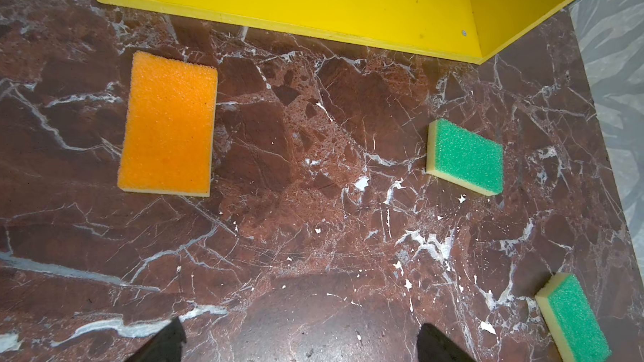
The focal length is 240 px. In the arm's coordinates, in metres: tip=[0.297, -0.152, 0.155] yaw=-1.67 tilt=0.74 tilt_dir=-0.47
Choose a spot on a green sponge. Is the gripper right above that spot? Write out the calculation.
Green sponge: at (463, 156)
Going straight down, the gripper lands at: (251, 289)
Gap right in the picture ~ 0.268 m
Gap up in the picture ~ 0.149 m
Picture right, in the arm's axes = (cos(yaw), sin(yaw)) = (cos(-1.67), sin(-1.67)) = (-0.099, -0.995)
Picture up, in the arm's axes = (-sin(yaw), cos(yaw)) = (0.995, -0.099)
Move = gap right * picture right + gap up * picture up = 0.268 * (-0.099, -0.995) + 0.149 * (0.995, -0.099) = (0.122, -0.281) m
New position = tip + move = (0.297, -0.152) + (0.122, -0.281) = (0.419, -0.433) m
Length of the move = sqrt(0.122**2 + (-0.281)**2) = 0.306 m
Lined up (within 0.02 m)? 0.306 >= 0.02, so no
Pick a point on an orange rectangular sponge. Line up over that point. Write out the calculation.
Orange rectangular sponge: at (172, 101)
Going straight down, the gripper lands at: (251, 289)
Gap right in the picture ~ -0.079 m
Gap up in the picture ~ 0.157 m
Picture right, in the arm's axes = (cos(yaw), sin(yaw)) = (cos(-1.67), sin(-1.67)) = (-0.099, -0.995)
Picture up, in the arm's axes = (-sin(yaw), cos(yaw)) = (0.995, -0.099)
Move = gap right * picture right + gap up * picture up = -0.079 * (-0.099, -0.995) + 0.157 * (0.995, -0.099) = (0.164, 0.063) m
New position = tip + move = (0.297, -0.152) + (0.164, 0.063) = (0.461, -0.089) m
Length of the move = sqrt(0.164**2 + 0.063**2) = 0.176 m
Lined up to begin with (within 0.02 m)? 0.176 >= 0.02, so no
